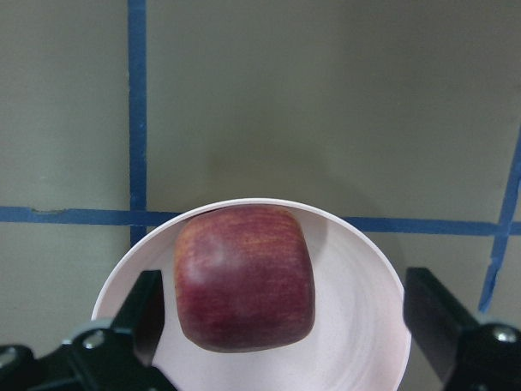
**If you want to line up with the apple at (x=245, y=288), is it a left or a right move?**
left

